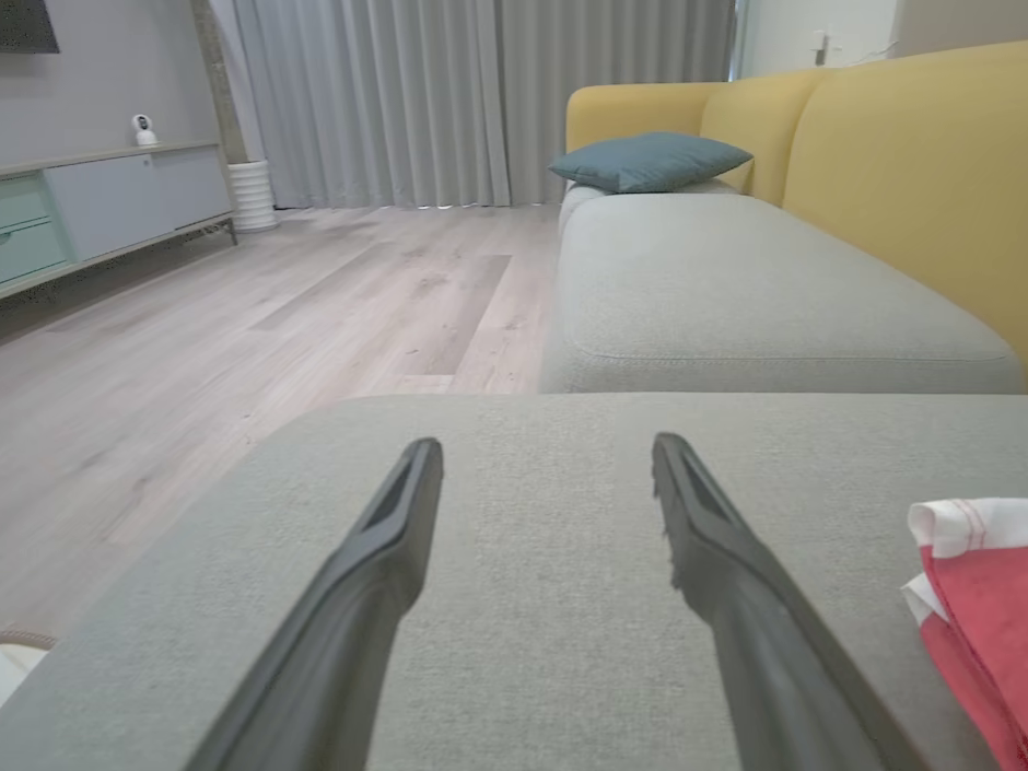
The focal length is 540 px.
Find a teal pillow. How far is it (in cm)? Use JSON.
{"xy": [649, 162], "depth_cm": 157.2}
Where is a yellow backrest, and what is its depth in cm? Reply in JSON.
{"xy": [1023, 165], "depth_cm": 64.9}
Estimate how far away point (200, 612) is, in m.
0.27
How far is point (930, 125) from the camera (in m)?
0.84
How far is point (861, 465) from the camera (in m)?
0.34
